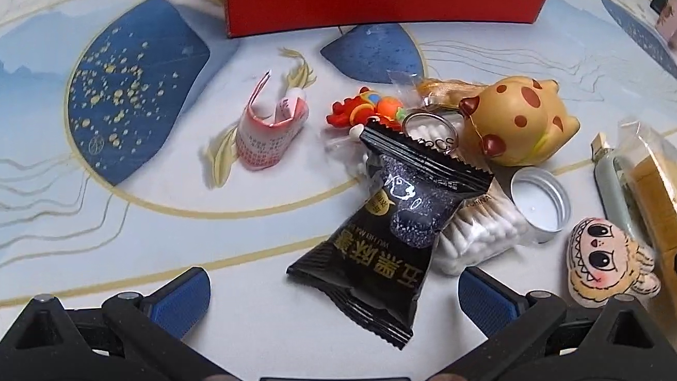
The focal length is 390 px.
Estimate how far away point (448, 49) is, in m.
0.268
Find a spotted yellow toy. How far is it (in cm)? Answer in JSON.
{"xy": [520, 124], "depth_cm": 16.0}
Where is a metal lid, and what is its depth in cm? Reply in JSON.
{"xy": [541, 204], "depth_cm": 19.0}
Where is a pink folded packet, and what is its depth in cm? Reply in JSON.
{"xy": [272, 134], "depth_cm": 17.6}
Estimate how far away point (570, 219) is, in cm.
17.7
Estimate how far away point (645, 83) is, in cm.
30.1
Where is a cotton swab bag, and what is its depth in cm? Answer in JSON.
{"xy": [479, 237], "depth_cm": 15.7}
